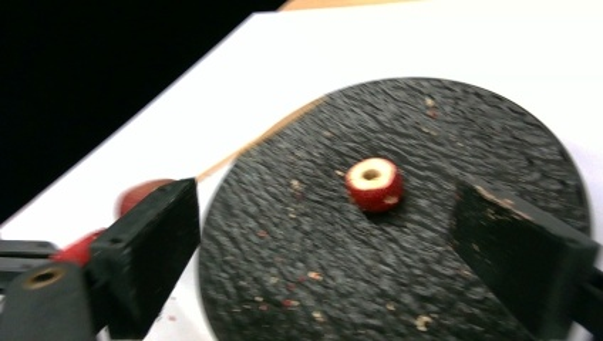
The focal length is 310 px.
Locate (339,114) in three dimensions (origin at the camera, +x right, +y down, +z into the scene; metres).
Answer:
(0.029, -0.043, 0.238)

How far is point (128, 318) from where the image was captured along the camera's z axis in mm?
65

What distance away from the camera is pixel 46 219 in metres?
0.390

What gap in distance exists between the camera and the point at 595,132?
6.49 inches

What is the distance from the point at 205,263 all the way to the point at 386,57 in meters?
0.239

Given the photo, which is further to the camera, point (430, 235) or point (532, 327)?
point (430, 235)

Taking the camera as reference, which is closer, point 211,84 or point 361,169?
point 361,169

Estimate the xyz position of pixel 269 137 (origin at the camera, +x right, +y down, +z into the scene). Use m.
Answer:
(-0.025, -0.027, 0.250)

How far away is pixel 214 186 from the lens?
0.912 ft

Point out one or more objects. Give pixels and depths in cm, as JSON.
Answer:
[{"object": "plate", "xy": [313, 277], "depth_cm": 16.9}]

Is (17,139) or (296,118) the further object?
(17,139)

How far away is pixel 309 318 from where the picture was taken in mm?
152

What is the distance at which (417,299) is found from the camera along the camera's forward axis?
138 millimetres

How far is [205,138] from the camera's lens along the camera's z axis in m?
0.343

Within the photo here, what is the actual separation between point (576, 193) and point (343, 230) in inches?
4.25

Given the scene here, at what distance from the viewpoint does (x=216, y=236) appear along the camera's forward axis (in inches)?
8.10

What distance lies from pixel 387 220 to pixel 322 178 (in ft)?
0.190

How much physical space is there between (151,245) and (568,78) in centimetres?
24.8
